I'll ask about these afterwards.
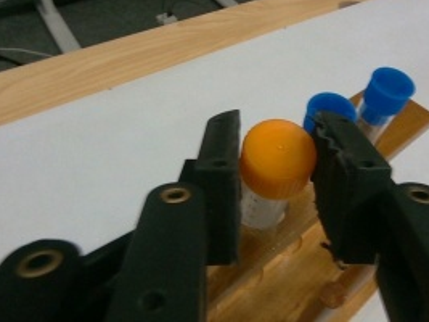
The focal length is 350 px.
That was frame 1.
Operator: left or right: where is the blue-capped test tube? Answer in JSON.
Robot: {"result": "right"}
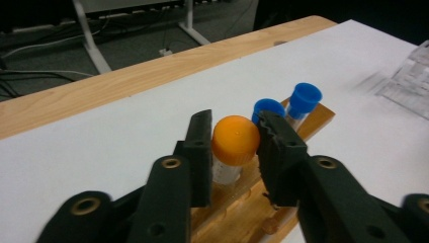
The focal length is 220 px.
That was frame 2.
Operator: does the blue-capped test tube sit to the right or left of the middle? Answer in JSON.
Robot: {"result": "right"}
